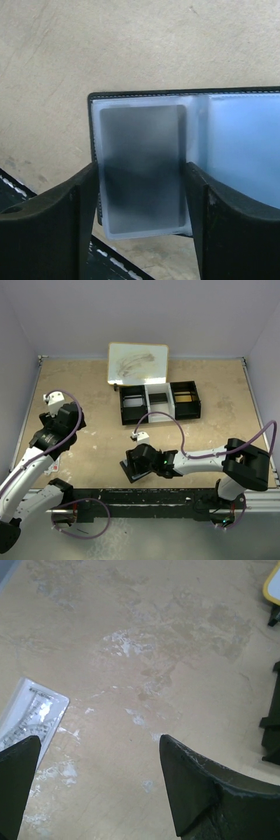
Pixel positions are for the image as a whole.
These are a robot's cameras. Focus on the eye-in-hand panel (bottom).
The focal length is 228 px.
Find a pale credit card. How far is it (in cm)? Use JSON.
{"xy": [26, 720], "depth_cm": 32.6}
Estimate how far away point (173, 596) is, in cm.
36.8
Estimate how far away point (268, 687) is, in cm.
34.2
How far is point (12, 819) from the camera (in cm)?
10.4
